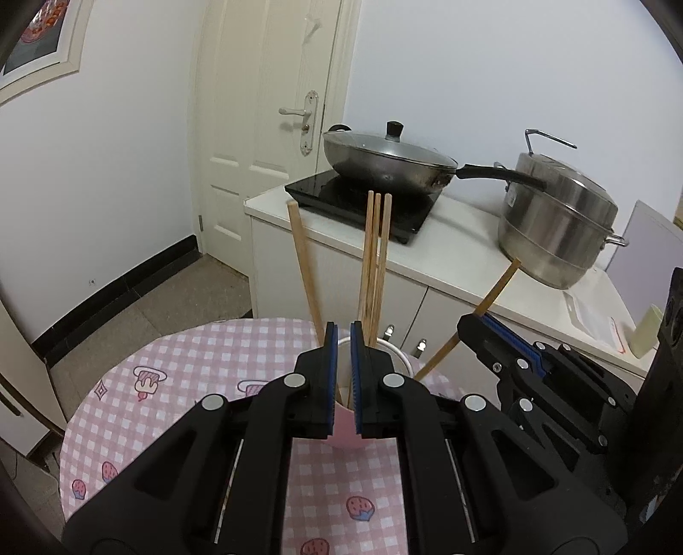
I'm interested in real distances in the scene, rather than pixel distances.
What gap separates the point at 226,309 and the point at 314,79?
1.143 metres

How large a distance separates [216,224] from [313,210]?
1139 mm

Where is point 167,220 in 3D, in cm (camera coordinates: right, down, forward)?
(-108.2, -25.8, 135.1)

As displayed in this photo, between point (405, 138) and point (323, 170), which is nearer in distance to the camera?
point (405, 138)

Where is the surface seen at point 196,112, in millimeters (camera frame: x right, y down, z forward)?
(-814, -831, 1118)

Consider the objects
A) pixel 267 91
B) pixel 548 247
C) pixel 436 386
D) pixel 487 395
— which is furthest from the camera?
pixel 267 91

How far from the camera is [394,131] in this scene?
1.791ft

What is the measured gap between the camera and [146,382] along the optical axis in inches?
9.36

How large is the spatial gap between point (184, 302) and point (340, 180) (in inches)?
45.31

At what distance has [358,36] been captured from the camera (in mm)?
642

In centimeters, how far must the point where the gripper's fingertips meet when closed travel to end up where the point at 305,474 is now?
19.4

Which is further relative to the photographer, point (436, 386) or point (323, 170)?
point (323, 170)

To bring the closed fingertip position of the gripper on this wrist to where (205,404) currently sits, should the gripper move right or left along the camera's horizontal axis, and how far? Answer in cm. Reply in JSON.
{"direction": "left", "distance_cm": 4.1}

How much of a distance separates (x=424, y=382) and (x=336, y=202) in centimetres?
34.8

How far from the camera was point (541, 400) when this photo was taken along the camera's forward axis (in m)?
0.077

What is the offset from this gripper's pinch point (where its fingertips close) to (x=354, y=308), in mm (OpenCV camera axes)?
(20, 53, 372)

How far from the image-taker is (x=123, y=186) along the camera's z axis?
0.985 metres

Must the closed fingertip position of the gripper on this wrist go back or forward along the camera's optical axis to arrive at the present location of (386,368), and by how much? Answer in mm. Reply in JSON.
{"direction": "back", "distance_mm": 42}

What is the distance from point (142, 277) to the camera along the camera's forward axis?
50.10 inches

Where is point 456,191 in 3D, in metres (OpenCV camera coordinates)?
(0.360, -0.231, 0.774)

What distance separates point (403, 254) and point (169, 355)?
39.7 centimetres

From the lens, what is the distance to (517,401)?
77 mm

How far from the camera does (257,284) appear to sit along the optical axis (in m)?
0.623

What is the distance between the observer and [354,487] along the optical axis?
19.3 centimetres

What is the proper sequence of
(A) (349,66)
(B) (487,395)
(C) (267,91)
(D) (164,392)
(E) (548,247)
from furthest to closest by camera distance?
(C) (267,91) → (A) (349,66) → (B) (487,395) → (E) (548,247) → (D) (164,392)

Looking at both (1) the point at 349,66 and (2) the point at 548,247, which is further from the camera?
(1) the point at 349,66

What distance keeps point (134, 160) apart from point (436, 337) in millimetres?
1539
